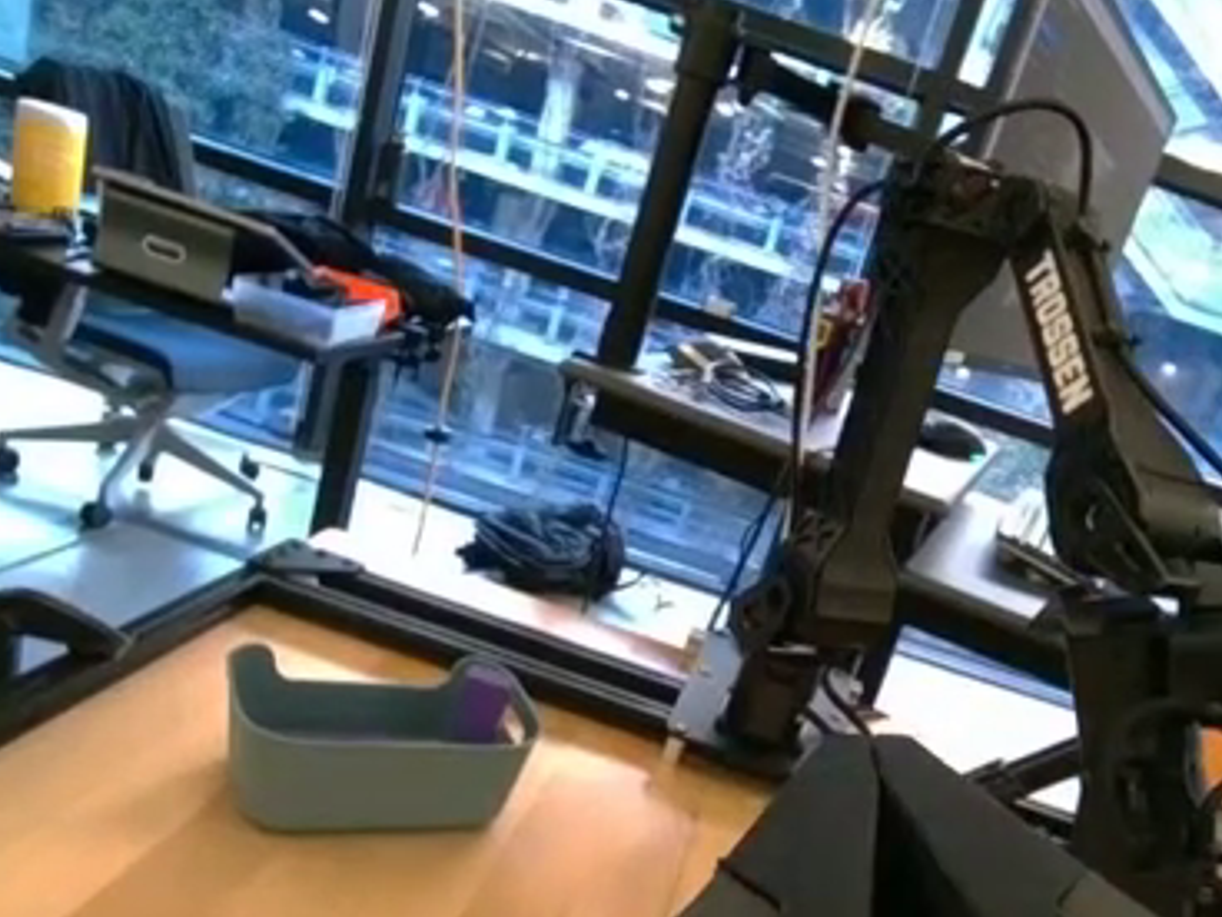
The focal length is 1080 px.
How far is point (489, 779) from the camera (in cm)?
56.8
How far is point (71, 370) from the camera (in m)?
2.741
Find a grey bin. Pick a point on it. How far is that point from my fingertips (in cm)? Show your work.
Where the fingertips would meet: at (867, 790), depth ≈ 11.0 cm
Grey bin: at (347, 759), depth ≈ 52.4 cm
Ahead = object depth - fingertip depth = 52.4 - 11.0 = 41.4 cm
Right of the fingertips ≈ -21.6 cm
Down from the fingertips ≈ 5.8 cm
Total distance = sqrt(ahead^2 + right^2 + down^2) = sqrt(41.4^2 + (-21.6)^2 + 5.8^2) = 47.1 cm
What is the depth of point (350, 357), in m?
2.002
